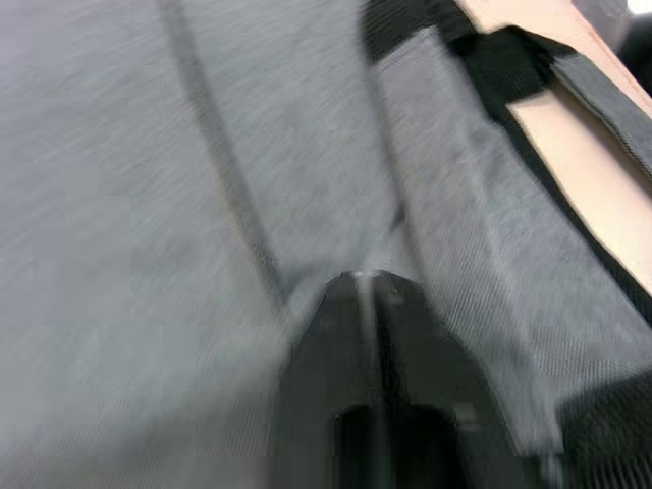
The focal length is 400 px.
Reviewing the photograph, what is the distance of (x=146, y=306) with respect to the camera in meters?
0.093

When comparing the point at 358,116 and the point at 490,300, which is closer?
the point at 490,300

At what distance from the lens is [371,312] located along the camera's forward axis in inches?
3.12

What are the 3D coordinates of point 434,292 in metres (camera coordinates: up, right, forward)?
(-0.011, 0.025, 0.092)

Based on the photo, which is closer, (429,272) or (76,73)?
(429,272)

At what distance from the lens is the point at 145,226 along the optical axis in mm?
102

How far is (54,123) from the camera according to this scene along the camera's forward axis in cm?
11.9

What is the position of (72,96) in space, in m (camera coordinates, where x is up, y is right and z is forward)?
(0.045, -0.078, 0.121)

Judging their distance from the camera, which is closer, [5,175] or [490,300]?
[490,300]

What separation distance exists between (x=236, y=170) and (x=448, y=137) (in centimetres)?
5.7

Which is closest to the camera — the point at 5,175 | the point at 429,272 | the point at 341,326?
the point at 341,326

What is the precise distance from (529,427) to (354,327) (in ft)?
0.130

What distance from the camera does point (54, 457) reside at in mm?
82

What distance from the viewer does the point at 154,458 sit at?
80mm

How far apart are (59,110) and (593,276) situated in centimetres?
15.6

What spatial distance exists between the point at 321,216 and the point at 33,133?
94 mm

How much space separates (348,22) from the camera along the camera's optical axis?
123mm

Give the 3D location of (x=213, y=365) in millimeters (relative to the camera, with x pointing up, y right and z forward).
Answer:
(-26, -24, 86)

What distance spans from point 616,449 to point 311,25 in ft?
0.428

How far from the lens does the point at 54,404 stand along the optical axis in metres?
0.086

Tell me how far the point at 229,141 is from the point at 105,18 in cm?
7.3

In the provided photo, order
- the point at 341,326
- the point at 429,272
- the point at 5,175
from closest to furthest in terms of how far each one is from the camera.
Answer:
1. the point at 341,326
2. the point at 429,272
3. the point at 5,175

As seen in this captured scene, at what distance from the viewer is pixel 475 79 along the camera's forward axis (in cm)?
12.2
